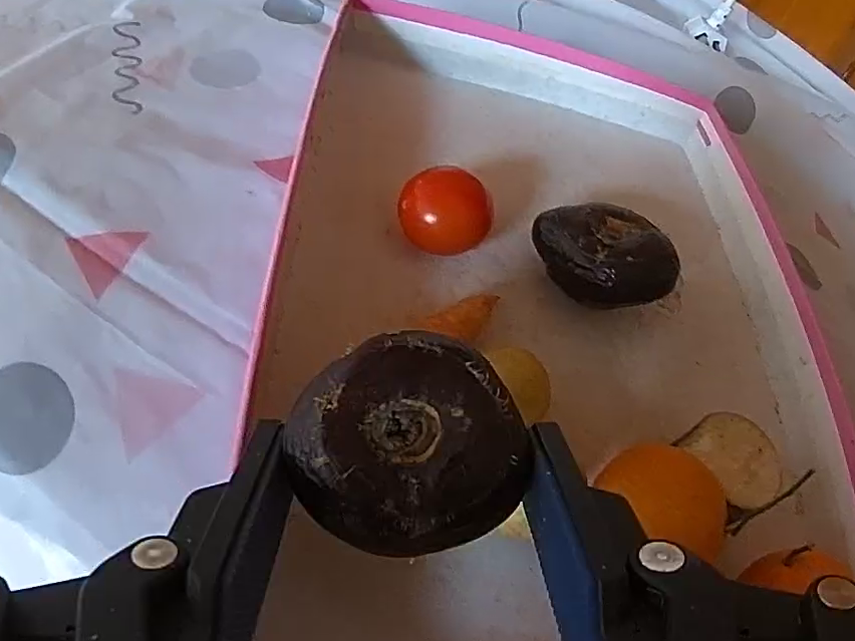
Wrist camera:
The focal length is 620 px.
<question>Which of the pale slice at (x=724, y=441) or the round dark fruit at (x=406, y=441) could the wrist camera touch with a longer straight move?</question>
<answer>The pale slice.</answer>
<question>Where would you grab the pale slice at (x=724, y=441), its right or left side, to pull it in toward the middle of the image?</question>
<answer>Left.</answer>
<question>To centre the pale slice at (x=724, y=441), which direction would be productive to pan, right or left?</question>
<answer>Right.</answer>
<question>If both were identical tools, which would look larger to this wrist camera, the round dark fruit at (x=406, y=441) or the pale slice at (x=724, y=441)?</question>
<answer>The round dark fruit.</answer>
